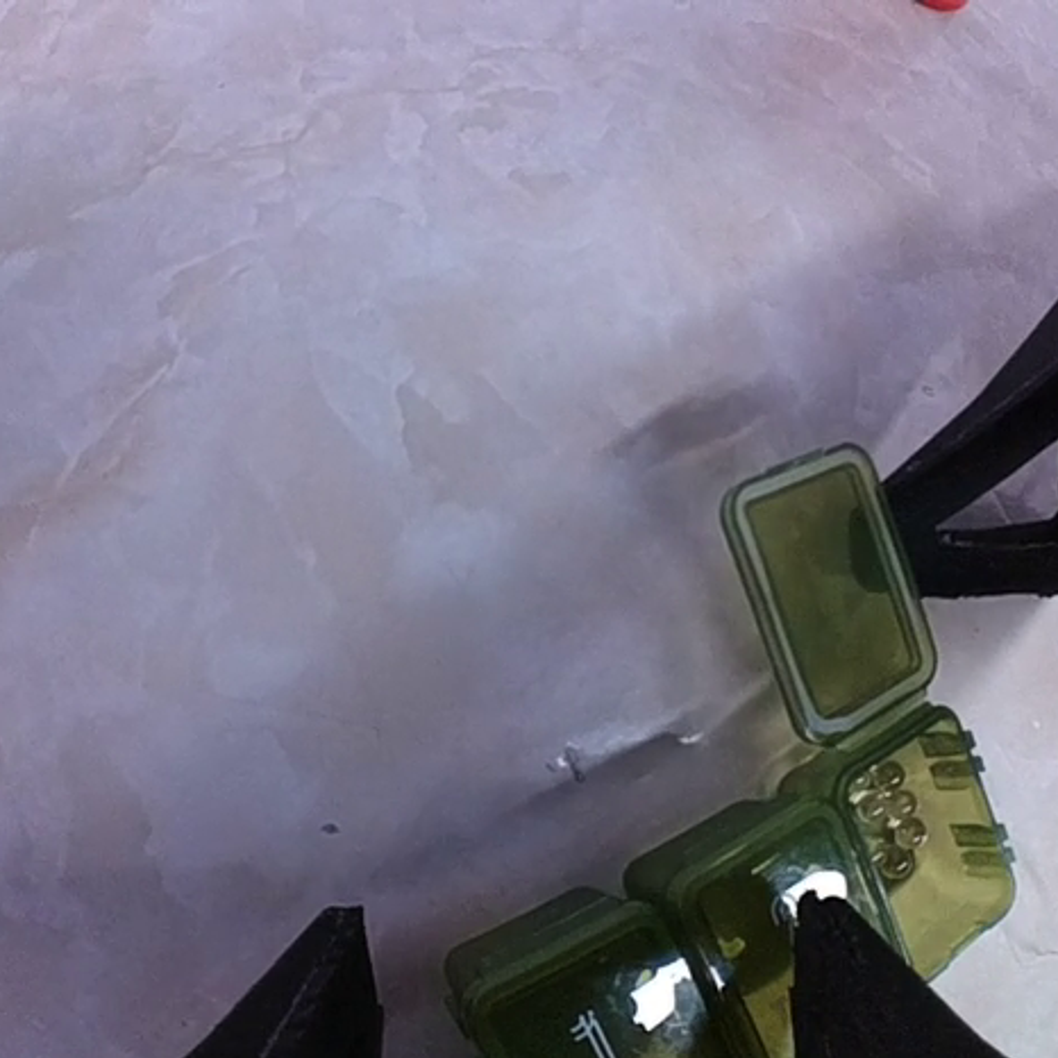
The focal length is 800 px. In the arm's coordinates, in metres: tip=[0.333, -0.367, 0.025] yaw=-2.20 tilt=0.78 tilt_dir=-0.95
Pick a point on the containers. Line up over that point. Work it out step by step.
Containers: at (741, 931)
Where the gripper would land: (582, 942)
Offset right in the picture ≈ 0.019 m
Offset up in the picture ≈ 0.001 m
Picture right, in the arm's axes = (cos(yaw), sin(yaw)) = (cos(-2.20), sin(-2.20)) = (-0.589, -0.808)
Picture up, in the arm's axes = (-sin(yaw), cos(yaw)) = (0.808, -0.589)
Move = offset right × picture right + offset up × picture up = 0.019 × (-0.589, -0.808) + 0.001 × (0.808, -0.589) = (-0.010, -0.016) m
Target = tip + move = (0.333, -0.367) + (-0.010, -0.016) = (0.323, -0.383) m
Length of the move = √((-0.010)² + (-0.016)²) = 0.019 m
Lined up before moving (within 0.02 m)? 0.019 < 0.02, so yes
